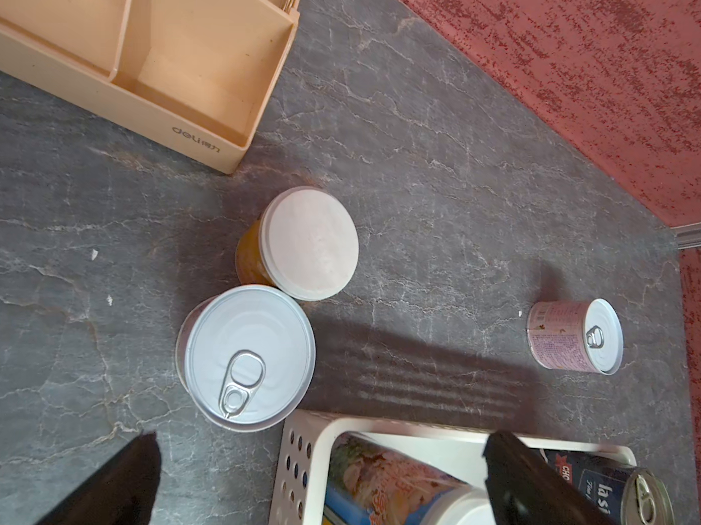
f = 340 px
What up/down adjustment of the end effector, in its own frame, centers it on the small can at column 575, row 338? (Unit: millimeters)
144 millimeters down

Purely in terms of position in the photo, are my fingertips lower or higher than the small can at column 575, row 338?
Lower

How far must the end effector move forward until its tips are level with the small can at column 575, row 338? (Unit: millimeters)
220 millimeters

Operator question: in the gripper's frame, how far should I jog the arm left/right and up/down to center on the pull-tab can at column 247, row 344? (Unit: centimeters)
4.3 centimeters to the left, then 4.1 centimeters down

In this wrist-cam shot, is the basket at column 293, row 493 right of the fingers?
Nope

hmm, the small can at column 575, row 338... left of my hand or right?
Right

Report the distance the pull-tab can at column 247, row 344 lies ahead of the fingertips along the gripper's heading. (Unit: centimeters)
8.9 centimeters

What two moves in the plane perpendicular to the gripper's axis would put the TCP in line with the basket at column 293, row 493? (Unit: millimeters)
17 millimeters to the left, then 126 millimeters down

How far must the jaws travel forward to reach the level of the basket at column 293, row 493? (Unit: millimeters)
61 millimeters

